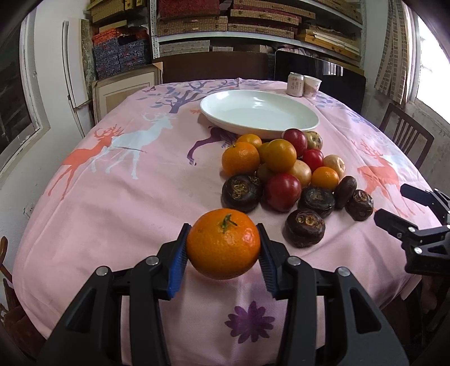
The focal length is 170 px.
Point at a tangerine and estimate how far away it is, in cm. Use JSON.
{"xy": [223, 243], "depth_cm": 8.8}
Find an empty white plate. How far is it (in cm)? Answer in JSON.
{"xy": [259, 112], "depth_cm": 37.2}
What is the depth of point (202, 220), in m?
0.102
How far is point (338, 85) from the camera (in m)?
1.058
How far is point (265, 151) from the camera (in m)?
0.187
